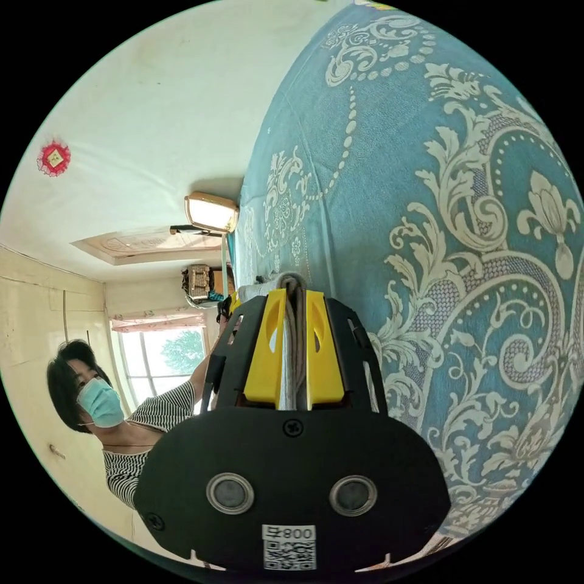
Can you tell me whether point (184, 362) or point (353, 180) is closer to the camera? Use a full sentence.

Between point (184, 362) and point (353, 180), the lens is nearest to point (353, 180).

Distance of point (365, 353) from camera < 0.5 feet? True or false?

true

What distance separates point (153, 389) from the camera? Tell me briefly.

Looking through the camera, point (153, 389) is about 8.5 feet away.

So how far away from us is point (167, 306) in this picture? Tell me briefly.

The camera sees point (167, 306) at a depth of 8.7 feet.

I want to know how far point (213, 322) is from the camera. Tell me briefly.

The picture puts point (213, 322) at a depth of 9.9 feet.

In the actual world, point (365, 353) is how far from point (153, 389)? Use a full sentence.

Measured in 3D, the distance from point (365, 353) to point (153, 389) is 14.5 feet.

